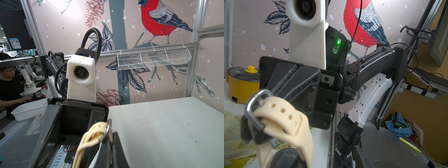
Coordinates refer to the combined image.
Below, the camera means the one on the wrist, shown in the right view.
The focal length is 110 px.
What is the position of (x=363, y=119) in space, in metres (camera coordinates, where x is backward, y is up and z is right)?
(-0.411, -0.121, 0.096)

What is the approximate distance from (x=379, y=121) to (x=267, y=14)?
2.903 feet

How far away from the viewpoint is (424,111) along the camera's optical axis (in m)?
0.81

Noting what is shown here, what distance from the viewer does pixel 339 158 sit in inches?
16.68

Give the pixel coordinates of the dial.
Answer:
[281, 165]

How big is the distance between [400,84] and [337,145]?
0.50 m

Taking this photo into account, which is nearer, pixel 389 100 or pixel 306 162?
pixel 306 162

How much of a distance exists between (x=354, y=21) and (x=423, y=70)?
1.691 feet

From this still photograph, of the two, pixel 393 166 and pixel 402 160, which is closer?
pixel 393 166

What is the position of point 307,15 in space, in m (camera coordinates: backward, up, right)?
(-0.111, 0.062, -0.027)

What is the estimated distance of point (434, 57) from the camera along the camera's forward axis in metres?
0.55

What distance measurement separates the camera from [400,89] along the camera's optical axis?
0.71 metres

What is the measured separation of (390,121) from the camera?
786 mm

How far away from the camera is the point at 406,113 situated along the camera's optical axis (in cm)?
80.5

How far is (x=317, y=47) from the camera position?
0.13 m

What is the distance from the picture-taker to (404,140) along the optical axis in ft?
2.31

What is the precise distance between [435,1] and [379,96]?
558 mm

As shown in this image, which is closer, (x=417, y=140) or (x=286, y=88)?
(x=286, y=88)
